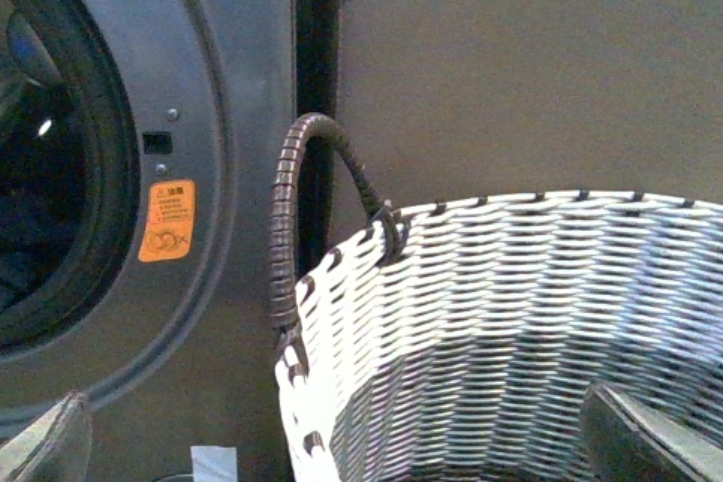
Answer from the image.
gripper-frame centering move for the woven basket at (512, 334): Right by 18 centimetres and down by 21 centimetres.
